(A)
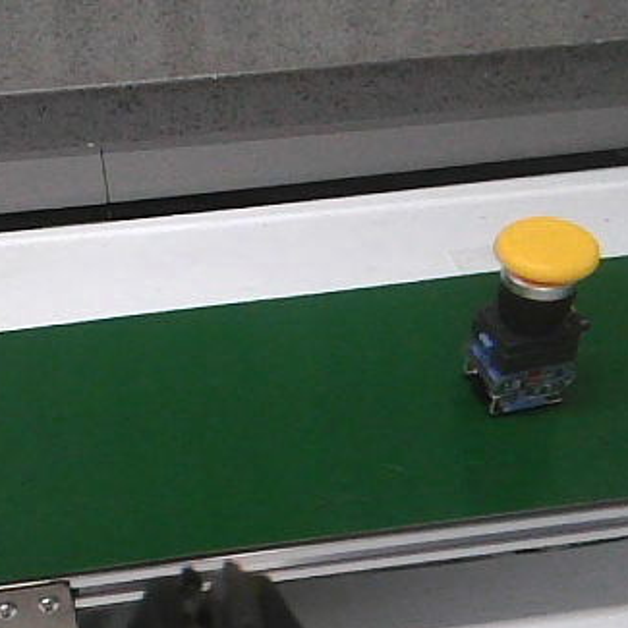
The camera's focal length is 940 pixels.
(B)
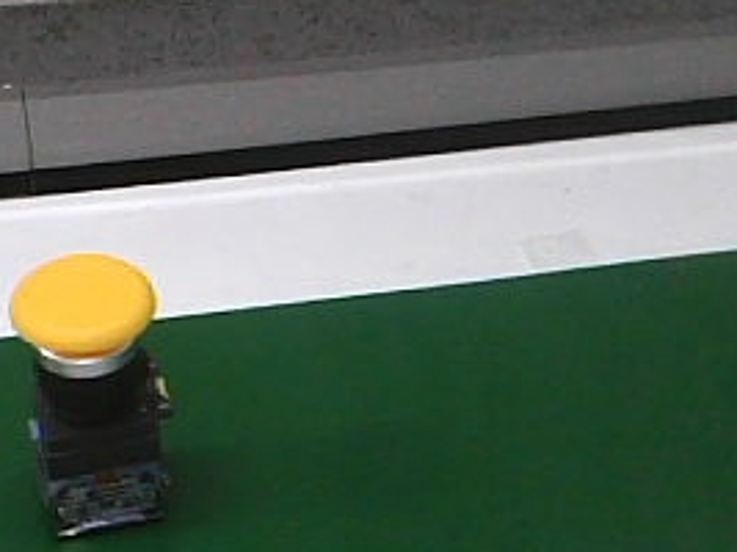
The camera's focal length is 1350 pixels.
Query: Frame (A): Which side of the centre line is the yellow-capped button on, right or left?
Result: right
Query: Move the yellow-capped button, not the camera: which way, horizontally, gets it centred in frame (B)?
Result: right
